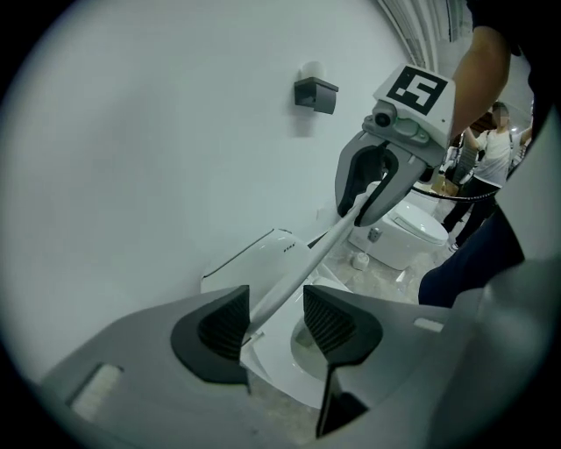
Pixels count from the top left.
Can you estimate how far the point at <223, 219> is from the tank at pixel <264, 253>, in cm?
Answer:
28.5
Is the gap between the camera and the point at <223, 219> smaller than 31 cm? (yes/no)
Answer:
no
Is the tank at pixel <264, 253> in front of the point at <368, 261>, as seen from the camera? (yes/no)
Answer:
yes
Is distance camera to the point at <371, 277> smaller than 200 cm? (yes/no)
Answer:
yes
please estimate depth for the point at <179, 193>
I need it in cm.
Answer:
39.6
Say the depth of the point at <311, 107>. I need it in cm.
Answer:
49.9
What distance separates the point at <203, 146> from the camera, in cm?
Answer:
37.2
